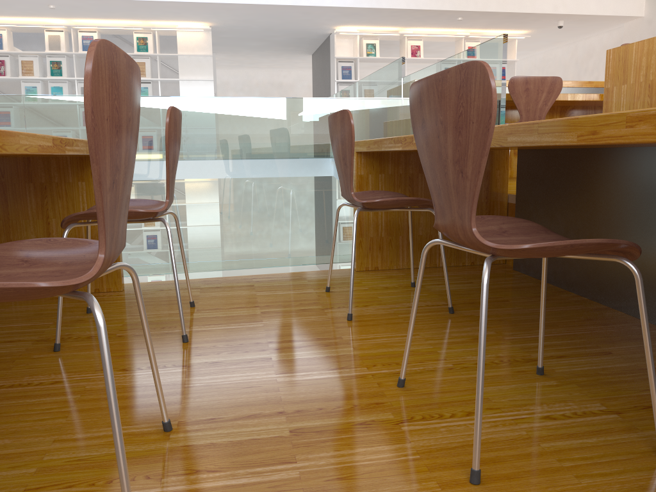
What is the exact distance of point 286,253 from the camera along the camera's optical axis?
264cm

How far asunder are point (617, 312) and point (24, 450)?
179 centimetres

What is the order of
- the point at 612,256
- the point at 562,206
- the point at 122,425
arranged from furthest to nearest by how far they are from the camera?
the point at 562,206 > the point at 122,425 > the point at 612,256

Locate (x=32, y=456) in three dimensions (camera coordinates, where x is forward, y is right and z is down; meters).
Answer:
(1.06, -0.55, 0.39)

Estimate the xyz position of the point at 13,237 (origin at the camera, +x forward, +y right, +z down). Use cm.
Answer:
(224, -124, -3)

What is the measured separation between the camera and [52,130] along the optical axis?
2310mm

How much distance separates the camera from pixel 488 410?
1.22 metres

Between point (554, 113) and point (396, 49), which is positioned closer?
point (554, 113)

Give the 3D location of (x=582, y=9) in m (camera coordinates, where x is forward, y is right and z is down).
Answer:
(7.55, 3.38, -3.14)

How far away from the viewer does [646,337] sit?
3.32 ft

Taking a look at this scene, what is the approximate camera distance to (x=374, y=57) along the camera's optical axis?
27.2ft

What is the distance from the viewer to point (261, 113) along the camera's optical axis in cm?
252

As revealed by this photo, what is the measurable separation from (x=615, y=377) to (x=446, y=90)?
869 mm

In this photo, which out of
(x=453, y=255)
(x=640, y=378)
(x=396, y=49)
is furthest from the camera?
(x=396, y=49)

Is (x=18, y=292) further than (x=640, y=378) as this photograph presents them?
No

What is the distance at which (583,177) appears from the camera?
2.12 m

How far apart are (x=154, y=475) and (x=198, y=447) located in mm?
109

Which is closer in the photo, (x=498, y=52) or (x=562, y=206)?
(x=562, y=206)

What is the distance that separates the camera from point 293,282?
2476 millimetres

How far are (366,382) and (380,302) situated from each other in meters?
0.76

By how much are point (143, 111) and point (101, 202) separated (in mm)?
1776

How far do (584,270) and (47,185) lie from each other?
210 centimetres

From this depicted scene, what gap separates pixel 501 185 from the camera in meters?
2.75
